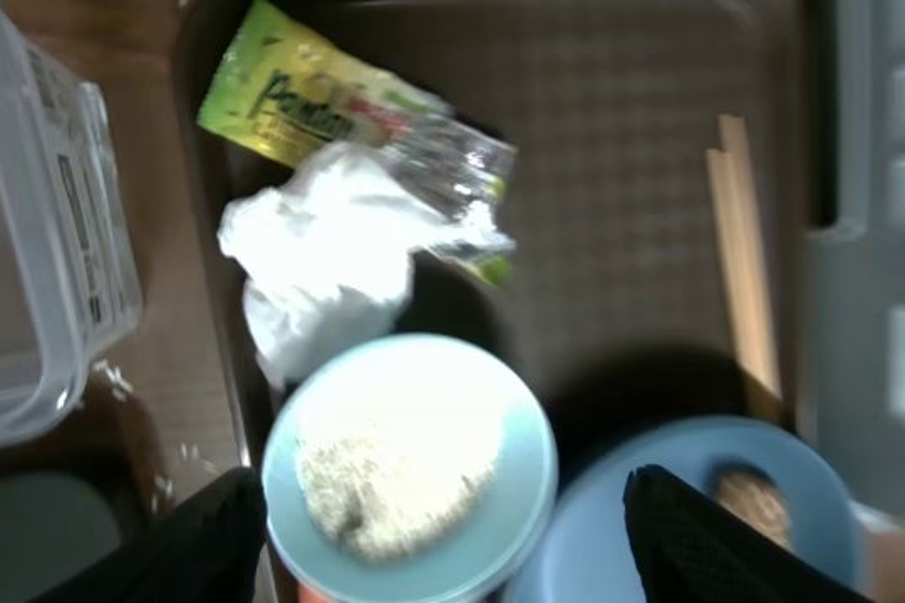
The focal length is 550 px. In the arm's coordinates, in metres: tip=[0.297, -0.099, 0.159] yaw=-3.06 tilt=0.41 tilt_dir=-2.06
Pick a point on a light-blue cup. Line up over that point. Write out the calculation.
Light-blue cup: pixel (431, 369)
Where the gripper would land: (373, 354)
Error right in the picture ≈ 0.025 m
Error up in the picture ≈ -0.010 m
Picture right, in the arm's axes = (cos(yaw), sin(yaw)) = (cos(-3.06), sin(-3.06)) = (-0.997, -0.082)
Picture up, in the arm's axes = (-sin(yaw), cos(yaw)) = (0.082, -0.997)
Move = error right * picture right + error up * picture up = 0.025 * (-0.997, -0.082) + (-0.010) * (0.082, -0.997) = (-0.026, 0.008) m
Goal = tip + move = (0.297, -0.099) + (-0.026, 0.008) = (0.271, -0.091) m
Length of the move = sqrt((-0.026)^2 + 0.008^2) = 0.027 m
Lined up before moving (within 0.02 m)? 0.027 >= 0.02, so no
